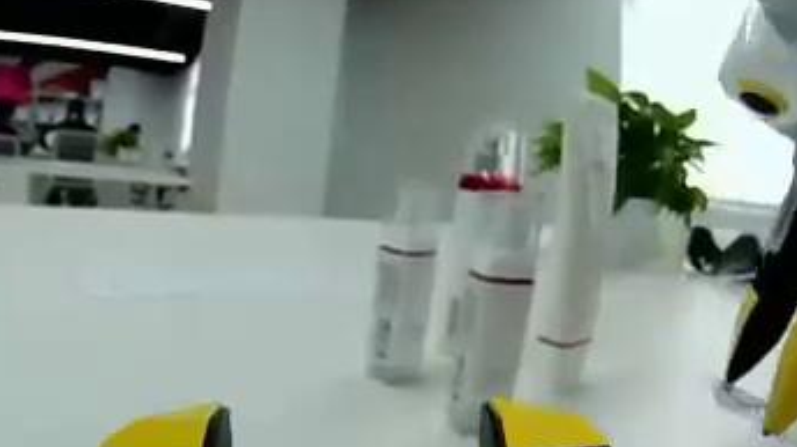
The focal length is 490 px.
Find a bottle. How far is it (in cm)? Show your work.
Position in the image: (408, 237)
Opposite edges: (375, 279), (432, 286)
Apparent size = √((432 − 375)² + (286 − 279)²) = 57 px
True size ≈ 3.5 cm
Distance from the camera = focal length × true size / apparent size = 490 × 3.5 / 57 = 30.1 cm
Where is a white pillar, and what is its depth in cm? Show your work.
Position in the image: (276, 26)
Opposite edges: (204, 48), (338, 63)
Apparent size = √((338 − 204)² + (63 − 48)²) = 135 px
True size ≈ 85.0 cm
Distance from the camera = focal length × true size / apparent size = 490 × 85.0 / 135 = 308.5 cm
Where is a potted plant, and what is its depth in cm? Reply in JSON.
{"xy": [656, 200], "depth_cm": 79.3}
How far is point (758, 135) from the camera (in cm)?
155.7
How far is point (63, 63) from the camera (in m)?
4.28
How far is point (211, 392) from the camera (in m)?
0.24
